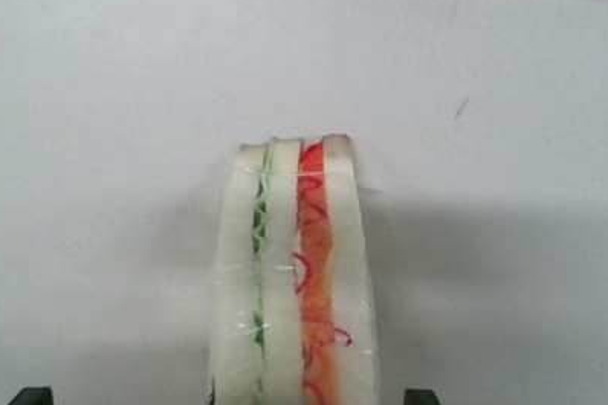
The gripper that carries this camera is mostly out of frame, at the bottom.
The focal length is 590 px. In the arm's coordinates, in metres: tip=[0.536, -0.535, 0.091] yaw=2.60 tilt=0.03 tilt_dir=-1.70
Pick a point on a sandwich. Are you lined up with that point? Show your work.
Sandwich: pixel (292, 340)
Spot straight below the gripper: (234, 395)
Error right in the picture ~ 0.017 m
Error up in the picture ~ 0.014 m
Picture right, in the arm's axes = (cos(yaw), sin(yaw)) = (cos(2.60), sin(2.60)) = (-0.857, 0.516)
Picture up, in the arm's axes = (-sin(yaw), cos(yaw)) = (-0.516, -0.857)
Move = error right * picture right + error up * picture up = 0.017 * (-0.857, 0.516) + 0.014 * (-0.516, -0.857) = (-0.022, -0.003) m
Goal = tip + move = (0.536, -0.535) + (-0.022, -0.003) = (0.514, -0.538) m
Distance to move = sqrt((-0.022)**2 + (-0.003)**2) = 0.022 m
Lined up (within 0.02 m)? 0.022 >= 0.02, so no
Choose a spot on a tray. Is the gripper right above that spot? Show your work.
Tray: pixel (16, 139)
Spot straight below the gripper: (234, 395)
Error right in the picture ~ -0.094 m
Error up in the picture ~ 0.071 m
Picture right, in the arm's axes = (cos(yaw), sin(yaw)) = (cos(2.60), sin(2.60)) = (-0.857, 0.516)
Picture up, in the arm's axes = (-sin(yaw), cos(yaw)) = (-0.516, -0.857)
Move = error right * picture right + error up * picture up = -0.094 * (-0.857, 0.516) + 0.071 * (-0.516, -0.857) = (0.044, -0.109) m
Goal = tip + move = (0.536, -0.535) + (0.044, -0.109) = (0.580, -0.644) m
Distance to move = sqrt(0.044**2 + (-0.109)**2) = 0.118 m
Lined up (within 0.02 m)? 0.118 >= 0.02, so no
